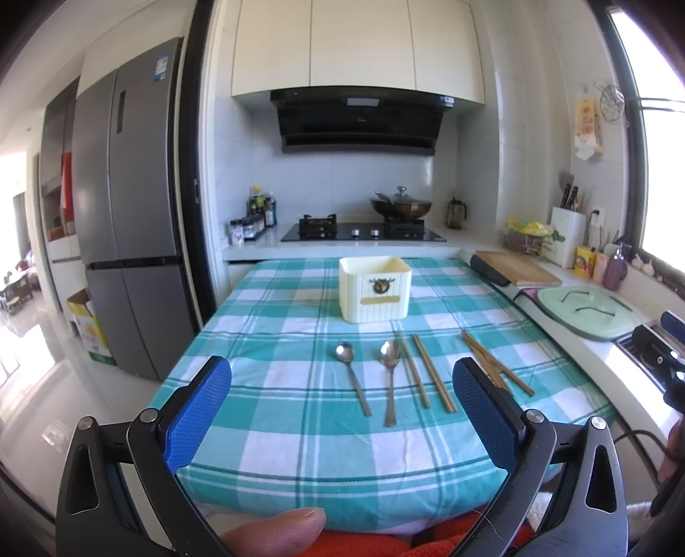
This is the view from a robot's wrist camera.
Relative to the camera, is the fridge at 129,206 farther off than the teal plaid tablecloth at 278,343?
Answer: yes
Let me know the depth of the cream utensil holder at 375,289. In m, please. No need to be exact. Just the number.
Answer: 0.59
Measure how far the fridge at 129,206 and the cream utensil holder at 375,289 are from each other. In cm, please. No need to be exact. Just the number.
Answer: 114
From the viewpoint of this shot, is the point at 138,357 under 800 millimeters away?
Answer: no
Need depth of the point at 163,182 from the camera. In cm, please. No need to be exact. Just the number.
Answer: 85
